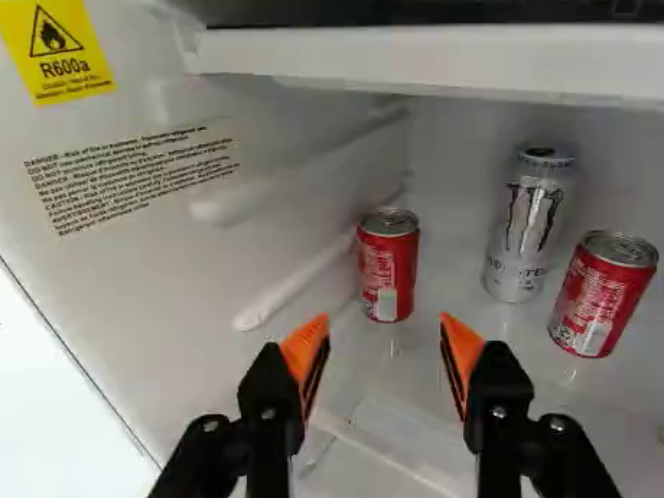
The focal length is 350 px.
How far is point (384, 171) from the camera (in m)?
0.35
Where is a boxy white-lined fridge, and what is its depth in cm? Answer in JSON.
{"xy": [110, 299], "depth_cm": 16.0}
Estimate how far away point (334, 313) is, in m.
0.34
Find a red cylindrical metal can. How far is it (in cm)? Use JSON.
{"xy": [386, 270], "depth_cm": 30.6}
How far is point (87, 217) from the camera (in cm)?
14.3
